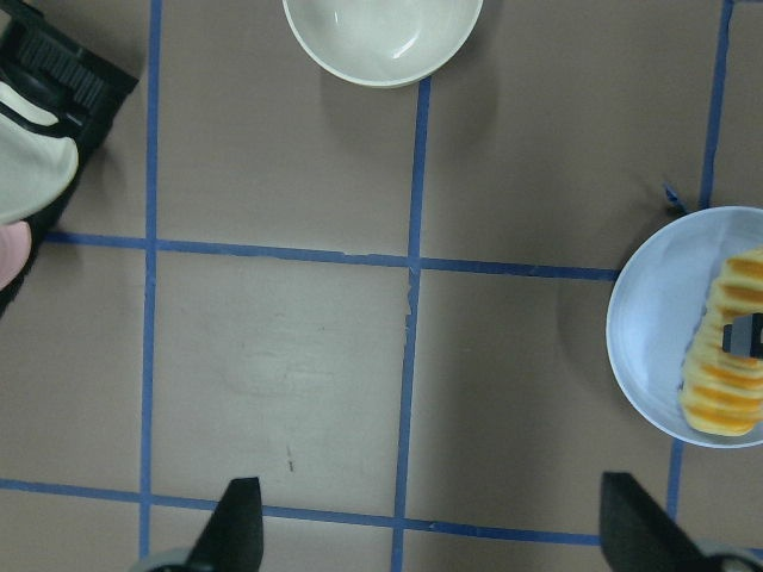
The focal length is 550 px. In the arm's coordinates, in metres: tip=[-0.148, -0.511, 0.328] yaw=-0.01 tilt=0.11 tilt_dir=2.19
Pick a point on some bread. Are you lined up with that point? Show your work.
Bread: pixel (721, 392)
Going straight down, the gripper lands at: (426, 342)
Offset right in the image ~ 0.232 m
Offset up in the image ~ -0.039 m
Image right, in the arm's axes = (cos(yaw), sin(yaw)) = (cos(-0.01), sin(-0.01)) = (1.000, -0.010)
Image up, in the arm's axes = (-sin(yaw), cos(yaw)) = (0.010, 1.000)
Move = offset right * image right + offset up * image up = 0.232 * (1.000, -0.010) + (-0.039) * (0.010, 1.000) = (0.232, -0.041) m
New position = tip + move = (-0.148, -0.511) + (0.232, -0.041) = (0.084, -0.552) m
Distance to move = sqrt(0.232**2 + (-0.041)**2) = 0.236 m
Lined up (within 0.02 m)? 0.236 >= 0.02, so no
